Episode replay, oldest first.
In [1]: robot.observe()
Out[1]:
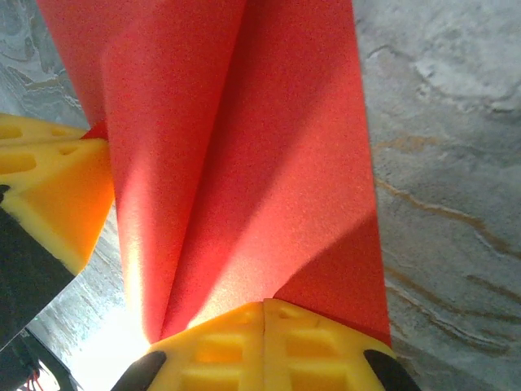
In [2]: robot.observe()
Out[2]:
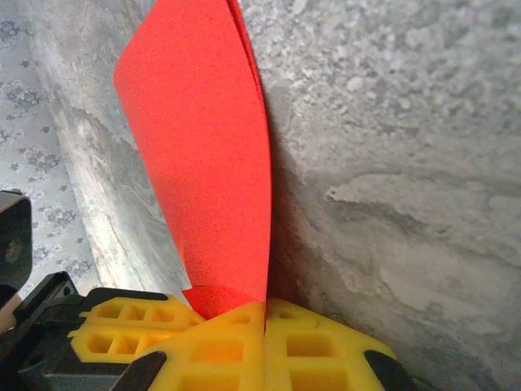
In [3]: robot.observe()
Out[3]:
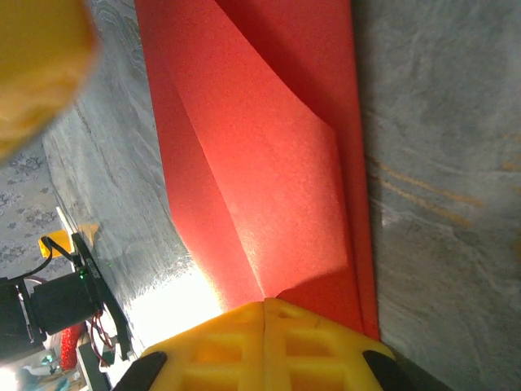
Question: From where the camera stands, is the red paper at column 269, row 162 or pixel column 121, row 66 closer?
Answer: The red paper at column 269, row 162.

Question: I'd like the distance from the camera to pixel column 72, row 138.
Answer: 29.7cm.

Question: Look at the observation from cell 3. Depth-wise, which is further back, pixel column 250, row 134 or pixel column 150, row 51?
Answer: Pixel column 150, row 51.

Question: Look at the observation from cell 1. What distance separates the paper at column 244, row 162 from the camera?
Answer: 7.7cm.

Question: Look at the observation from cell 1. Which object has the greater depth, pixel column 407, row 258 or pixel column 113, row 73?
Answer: Pixel column 113, row 73.

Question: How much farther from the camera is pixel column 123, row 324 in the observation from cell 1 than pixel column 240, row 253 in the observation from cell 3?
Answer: 6.8cm.

